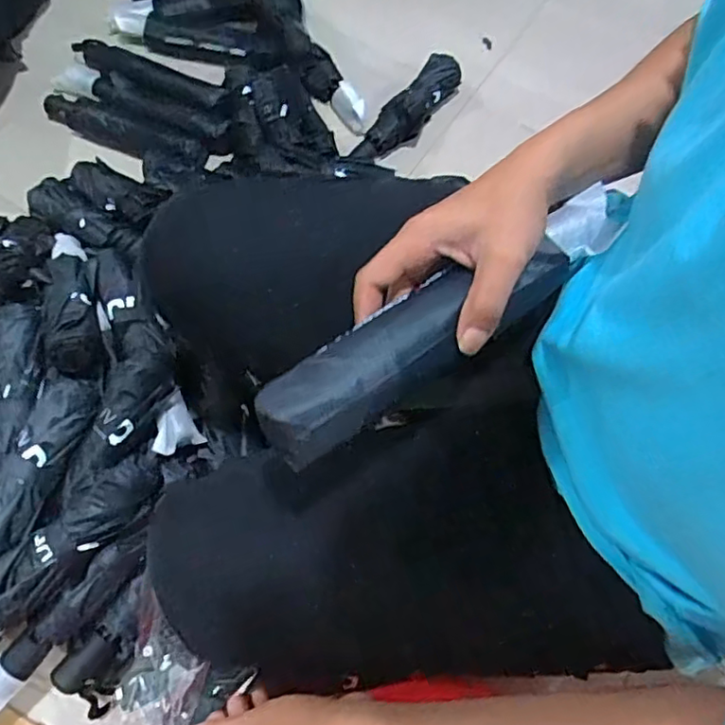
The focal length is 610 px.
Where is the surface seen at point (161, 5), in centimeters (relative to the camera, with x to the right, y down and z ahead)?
(-34.6, -61.5, 105.7)

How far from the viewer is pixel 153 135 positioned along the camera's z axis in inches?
37.56

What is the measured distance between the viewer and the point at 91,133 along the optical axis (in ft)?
3.21

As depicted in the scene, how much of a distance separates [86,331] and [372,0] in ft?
3.95

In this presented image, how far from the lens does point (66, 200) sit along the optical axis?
83.2 cm

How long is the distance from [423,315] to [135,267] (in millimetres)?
491

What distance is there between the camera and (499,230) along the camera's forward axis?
0.38 metres

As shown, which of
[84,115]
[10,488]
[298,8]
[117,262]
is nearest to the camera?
[10,488]

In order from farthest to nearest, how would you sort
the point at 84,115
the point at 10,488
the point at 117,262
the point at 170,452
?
the point at 84,115
the point at 117,262
the point at 170,452
the point at 10,488

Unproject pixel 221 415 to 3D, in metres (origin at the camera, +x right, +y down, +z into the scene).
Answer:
(-0.169, 0.063, 0.732)

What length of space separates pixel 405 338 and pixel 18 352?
0.47m

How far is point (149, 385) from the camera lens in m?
0.63

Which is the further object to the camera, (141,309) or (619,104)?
(141,309)

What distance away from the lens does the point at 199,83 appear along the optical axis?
98.8 cm

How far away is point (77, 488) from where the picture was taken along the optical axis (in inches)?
23.27

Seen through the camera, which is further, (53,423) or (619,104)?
(53,423)

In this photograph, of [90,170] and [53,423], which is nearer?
[53,423]

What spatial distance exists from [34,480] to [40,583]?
9.7 centimetres

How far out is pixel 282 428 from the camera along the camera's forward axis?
1.160 feet

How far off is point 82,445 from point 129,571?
0.450ft

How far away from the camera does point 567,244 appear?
0.44m

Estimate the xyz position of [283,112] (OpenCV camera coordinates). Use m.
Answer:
(-0.119, -0.376, 0.922)

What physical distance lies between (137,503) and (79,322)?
204 mm
